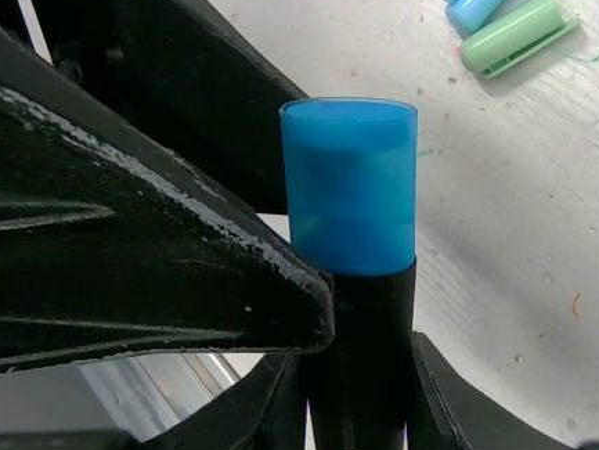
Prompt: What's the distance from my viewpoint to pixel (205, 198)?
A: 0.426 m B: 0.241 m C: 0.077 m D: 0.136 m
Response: C

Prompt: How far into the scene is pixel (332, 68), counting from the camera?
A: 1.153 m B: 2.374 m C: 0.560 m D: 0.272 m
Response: D

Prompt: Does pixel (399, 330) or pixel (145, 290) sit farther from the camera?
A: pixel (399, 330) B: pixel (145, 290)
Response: A

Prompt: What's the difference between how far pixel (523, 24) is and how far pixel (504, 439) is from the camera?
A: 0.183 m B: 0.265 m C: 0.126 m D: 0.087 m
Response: C

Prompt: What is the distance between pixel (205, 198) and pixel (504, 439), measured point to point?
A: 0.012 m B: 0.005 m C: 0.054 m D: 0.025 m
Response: C

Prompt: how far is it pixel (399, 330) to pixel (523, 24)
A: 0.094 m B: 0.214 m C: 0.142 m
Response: C

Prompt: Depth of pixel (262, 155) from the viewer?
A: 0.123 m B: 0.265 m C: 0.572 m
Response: A

